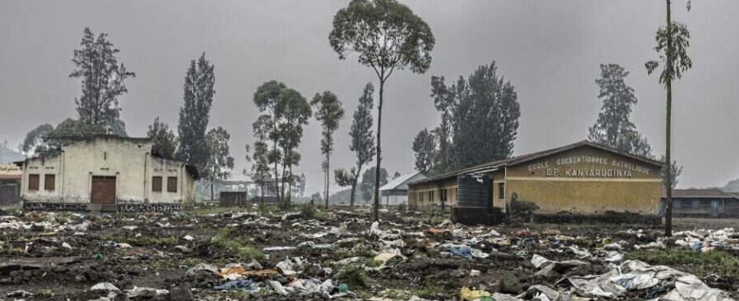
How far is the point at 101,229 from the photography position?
824 inches

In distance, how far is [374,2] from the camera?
31478 millimetres

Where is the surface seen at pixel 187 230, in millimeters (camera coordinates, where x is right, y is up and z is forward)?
(-6387, -2825, 20761)

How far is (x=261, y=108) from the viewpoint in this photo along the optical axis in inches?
2284

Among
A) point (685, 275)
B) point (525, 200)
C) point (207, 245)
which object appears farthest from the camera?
point (525, 200)

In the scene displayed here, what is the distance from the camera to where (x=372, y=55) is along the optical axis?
3231 centimetres

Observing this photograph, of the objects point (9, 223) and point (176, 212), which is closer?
point (9, 223)

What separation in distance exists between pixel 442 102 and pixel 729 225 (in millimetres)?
43950

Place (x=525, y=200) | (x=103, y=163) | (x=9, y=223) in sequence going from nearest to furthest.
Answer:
(x=9, y=223) → (x=525, y=200) → (x=103, y=163)

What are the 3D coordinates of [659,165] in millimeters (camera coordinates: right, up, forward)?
(14867, -756, 30766)

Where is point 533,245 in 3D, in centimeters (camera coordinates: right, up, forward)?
(448, -261, 1638)

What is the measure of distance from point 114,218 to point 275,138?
94.1 ft

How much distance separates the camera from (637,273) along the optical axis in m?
9.70

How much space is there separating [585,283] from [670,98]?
44.1ft

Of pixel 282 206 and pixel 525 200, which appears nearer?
pixel 525 200

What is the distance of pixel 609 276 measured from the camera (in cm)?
979

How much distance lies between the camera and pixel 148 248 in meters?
14.7

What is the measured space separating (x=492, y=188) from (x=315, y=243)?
58.8ft

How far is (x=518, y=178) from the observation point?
29.7m

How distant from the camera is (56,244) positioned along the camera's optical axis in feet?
47.0

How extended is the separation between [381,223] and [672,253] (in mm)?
14017

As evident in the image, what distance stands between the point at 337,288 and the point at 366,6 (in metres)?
24.1

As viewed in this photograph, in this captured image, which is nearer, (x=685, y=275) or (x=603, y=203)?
(x=685, y=275)
